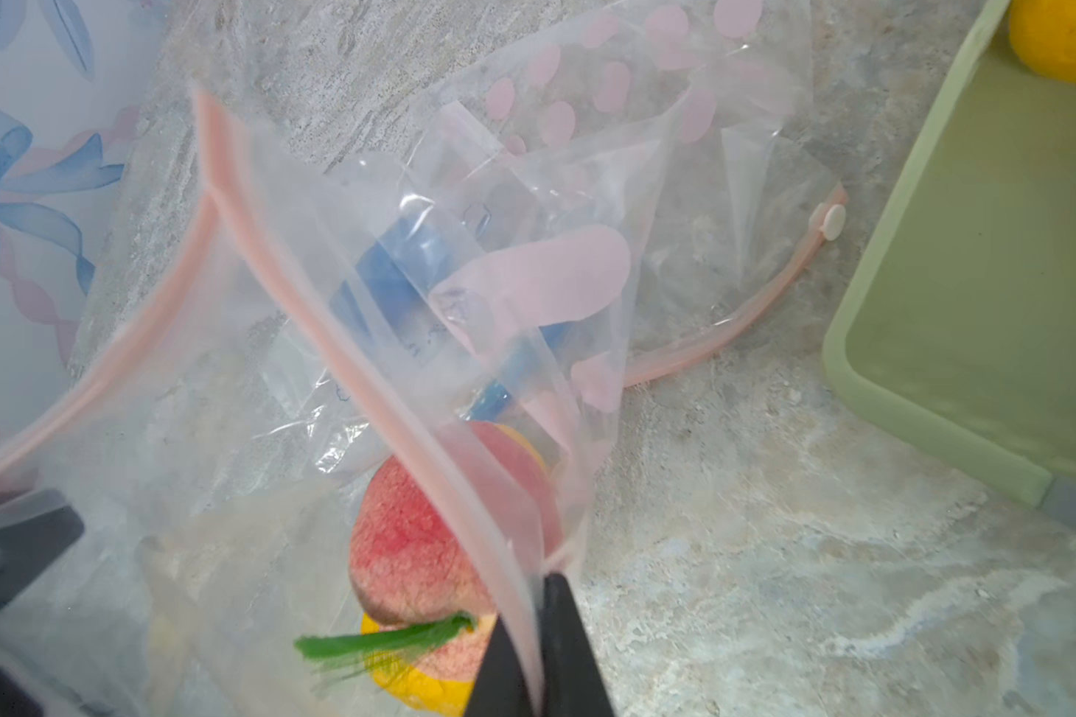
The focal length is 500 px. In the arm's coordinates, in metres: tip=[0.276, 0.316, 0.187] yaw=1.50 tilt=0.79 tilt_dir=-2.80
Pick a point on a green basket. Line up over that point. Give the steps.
Green basket: at (1034, 342)
Where the gripper would land: (671, 510)
Offset right in the picture ≈ 0.155 m
Offset up in the picture ≈ 0.071 m
Picture right, in the arm's axes = (cos(yaw), sin(yaw)) = (cos(1.50), sin(1.50)) = (0.071, 0.997)
Picture up, in the arm's axes = (-sin(yaw), cos(yaw)) = (-0.997, 0.071)
Move = offset right · picture right + offset up · picture up = 0.155 · (0.071, 0.997) + 0.071 · (-0.997, 0.071) = (-0.060, 0.160) m
Goal = tip + move = (0.276, 0.316) + (-0.060, 0.160) = (0.216, 0.476) m
Distance to move = √((-0.060)² + 0.160²) = 0.171 m
Already lined up (within 0.02 m)? 0.171 ≥ 0.02, so no
